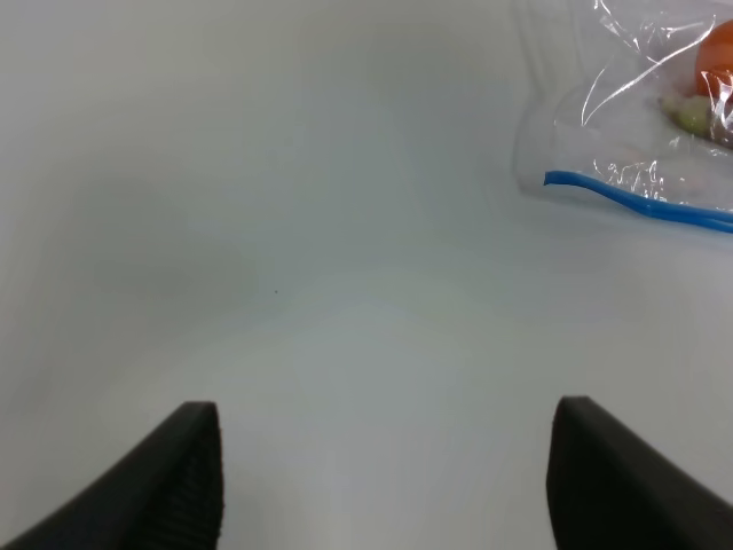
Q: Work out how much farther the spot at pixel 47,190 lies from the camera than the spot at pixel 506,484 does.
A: 6.0cm
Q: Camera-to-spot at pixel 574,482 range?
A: 11.1cm
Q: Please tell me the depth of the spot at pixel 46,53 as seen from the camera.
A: 48.7cm
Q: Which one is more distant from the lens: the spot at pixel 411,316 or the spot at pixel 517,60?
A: The spot at pixel 517,60
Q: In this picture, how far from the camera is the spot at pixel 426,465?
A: 36.8cm
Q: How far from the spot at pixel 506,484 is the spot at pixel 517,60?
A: 33.7cm
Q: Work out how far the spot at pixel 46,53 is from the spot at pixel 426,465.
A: 38.0cm
